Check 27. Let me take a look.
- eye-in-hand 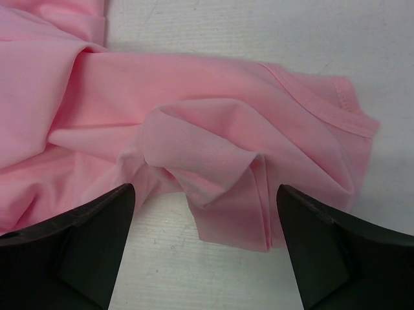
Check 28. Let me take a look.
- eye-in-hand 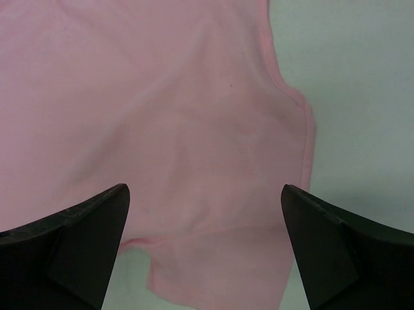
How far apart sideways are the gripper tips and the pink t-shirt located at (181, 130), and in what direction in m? Roughly 0.027 m left.
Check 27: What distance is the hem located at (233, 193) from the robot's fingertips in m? The gap is 0.030 m.
